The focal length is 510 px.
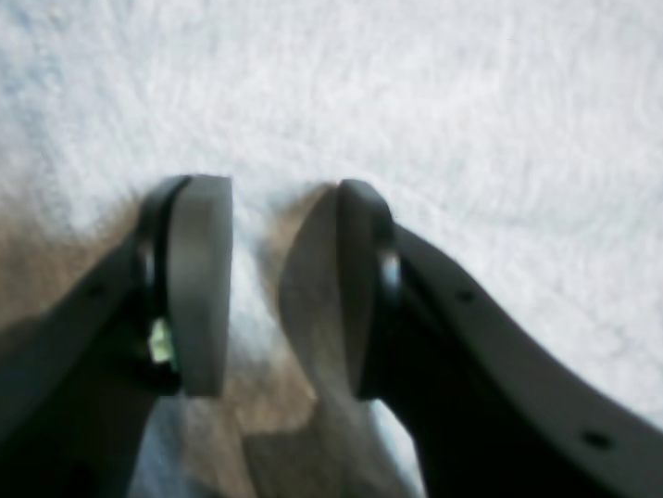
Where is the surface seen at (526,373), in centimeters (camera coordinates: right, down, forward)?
(2.4, 1.6, 6.7)

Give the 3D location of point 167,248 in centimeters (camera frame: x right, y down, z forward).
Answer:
(-2.8, 0.0, 8.5)

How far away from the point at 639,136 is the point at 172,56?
0.116 metres

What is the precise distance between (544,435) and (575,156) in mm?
92

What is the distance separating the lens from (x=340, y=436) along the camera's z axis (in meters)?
0.108

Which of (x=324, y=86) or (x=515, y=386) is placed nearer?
(x=515, y=386)

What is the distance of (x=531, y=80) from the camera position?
0.131 metres

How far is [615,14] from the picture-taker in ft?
0.446

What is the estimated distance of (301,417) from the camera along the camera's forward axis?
107 mm

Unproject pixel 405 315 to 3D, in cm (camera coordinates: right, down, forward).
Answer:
(1.2, 1.1, 8.7)

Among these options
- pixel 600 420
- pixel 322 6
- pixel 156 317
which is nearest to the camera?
pixel 600 420

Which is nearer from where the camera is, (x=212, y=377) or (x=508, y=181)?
(x=212, y=377)

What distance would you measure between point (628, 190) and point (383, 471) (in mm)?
91

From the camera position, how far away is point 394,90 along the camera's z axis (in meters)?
0.122

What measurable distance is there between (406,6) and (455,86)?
2.2cm

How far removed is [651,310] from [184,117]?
117 mm

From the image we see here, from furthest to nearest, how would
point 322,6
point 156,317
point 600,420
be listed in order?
1. point 322,6
2. point 156,317
3. point 600,420

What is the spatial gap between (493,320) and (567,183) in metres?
0.067

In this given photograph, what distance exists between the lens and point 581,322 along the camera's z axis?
12.6 centimetres

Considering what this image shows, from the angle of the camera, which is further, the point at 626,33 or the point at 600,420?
the point at 626,33

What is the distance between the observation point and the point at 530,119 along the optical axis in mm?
130

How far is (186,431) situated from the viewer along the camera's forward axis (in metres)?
0.104

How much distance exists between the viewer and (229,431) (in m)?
0.105
